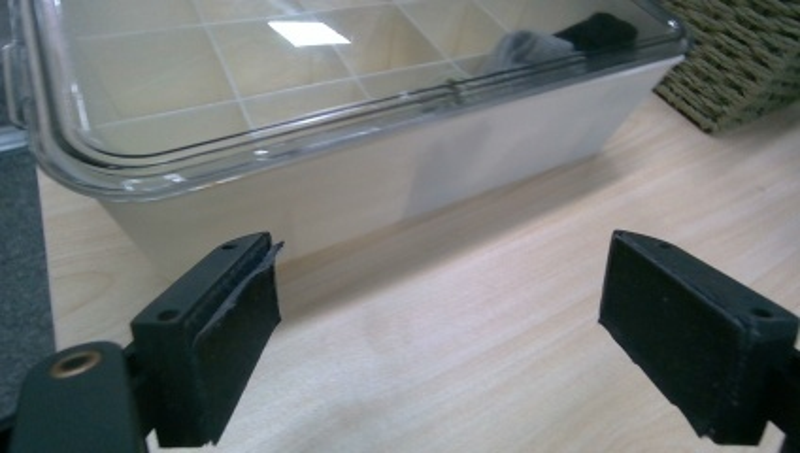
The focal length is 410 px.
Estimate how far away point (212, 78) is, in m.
0.228
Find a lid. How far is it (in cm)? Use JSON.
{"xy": [189, 91], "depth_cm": 23.4}
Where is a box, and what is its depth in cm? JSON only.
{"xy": [304, 117], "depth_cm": 13.8}
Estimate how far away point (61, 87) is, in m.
0.126
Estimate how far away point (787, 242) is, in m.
0.255
